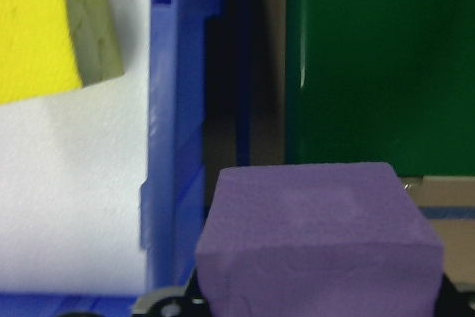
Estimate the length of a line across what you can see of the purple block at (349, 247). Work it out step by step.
True size ≈ 5.7 cm
Edges: (197, 247), (442, 247)
Apparent size = 442 − 197 = 245 px
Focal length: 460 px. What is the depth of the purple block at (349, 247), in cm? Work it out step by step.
Distance from the camera = focal length × true size ÷ apparent size = 460 × 5.7 ÷ 245 = 10.7 cm
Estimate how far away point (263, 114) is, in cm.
33.7
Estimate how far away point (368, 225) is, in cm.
11.3
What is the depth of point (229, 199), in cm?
12.7
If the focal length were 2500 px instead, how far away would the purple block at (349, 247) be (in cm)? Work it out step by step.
Distance from the camera = focal length × true size ÷ apparent size = 2500 × 5.7 ÷ 245 = 58.2 cm
